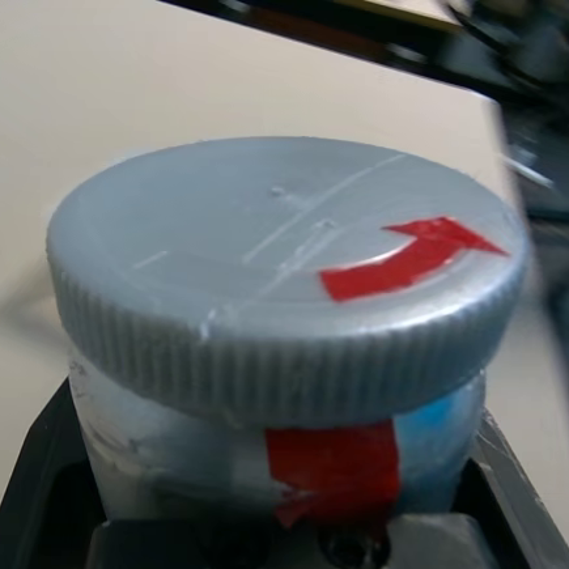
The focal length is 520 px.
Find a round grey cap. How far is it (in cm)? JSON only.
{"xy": [276, 281], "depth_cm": 5.8}
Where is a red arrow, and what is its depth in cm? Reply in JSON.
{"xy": [441, 236], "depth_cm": 6.6}
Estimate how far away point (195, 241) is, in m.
0.07
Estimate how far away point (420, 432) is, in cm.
6.2
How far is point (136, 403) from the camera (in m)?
0.06
